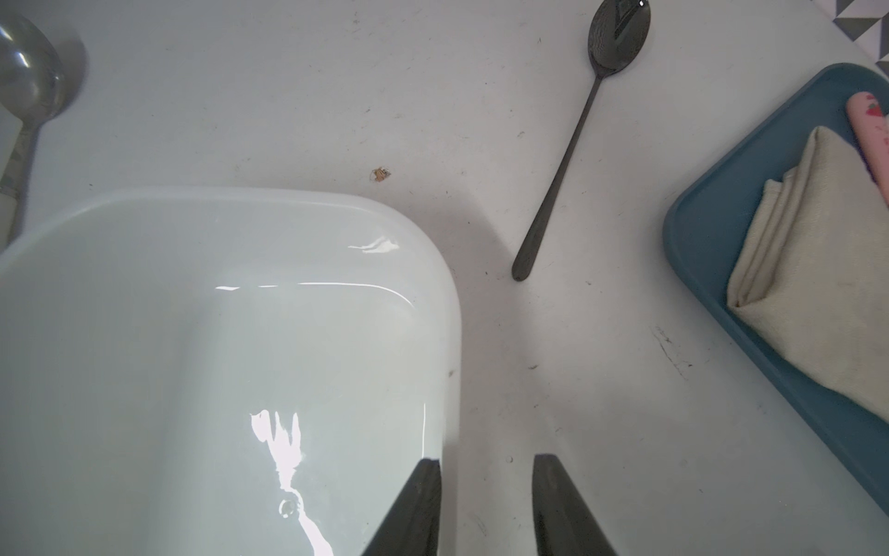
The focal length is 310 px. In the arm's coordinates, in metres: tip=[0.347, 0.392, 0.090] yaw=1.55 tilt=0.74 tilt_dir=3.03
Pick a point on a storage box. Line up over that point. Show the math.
Storage box: at (215, 338)
Going straight down, the gripper lands at: (464, 464)
Offset right in the picture ≈ -0.121 m
Offset up in the picture ≈ 0.042 m
Picture right, in the arm's axes = (cos(yaw), sin(yaw)) = (cos(1.55), sin(1.55)) = (0.021, 1.000)
Picture up, in the arm's axes = (-sin(yaw), cos(yaw)) = (-1.000, 0.021)
Move = offset right · picture right + offset up · picture up = -0.121 · (0.021, 1.000) + 0.042 · (-1.000, 0.021) = (-0.045, -0.120) m
Target = tip + move = (0.347, 0.392) + (-0.045, -0.120) = (0.302, 0.272) m
Distance to move = √((-0.045)² + (-0.120)²) = 0.128 m
Already lined up (within 0.02 m)? 0.128 ≥ 0.02, so no
